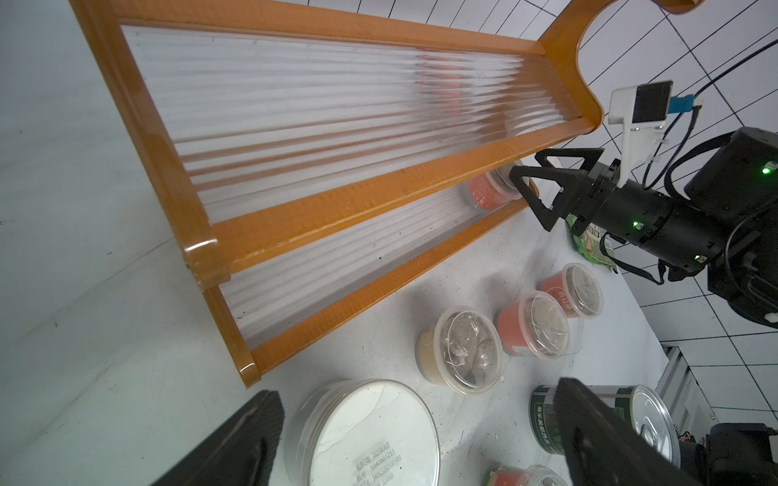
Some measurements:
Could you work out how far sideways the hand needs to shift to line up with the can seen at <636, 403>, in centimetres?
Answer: About 23.2 centimetres to the right.
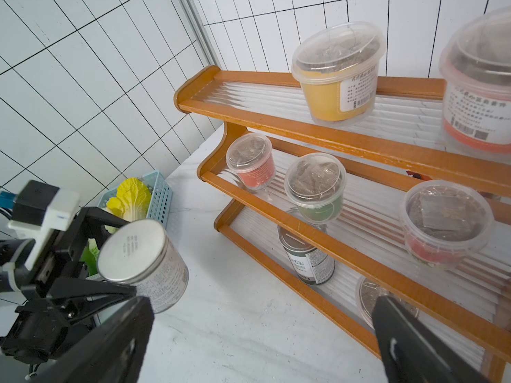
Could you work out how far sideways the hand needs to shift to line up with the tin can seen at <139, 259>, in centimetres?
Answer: About 15.1 centimetres to the left.
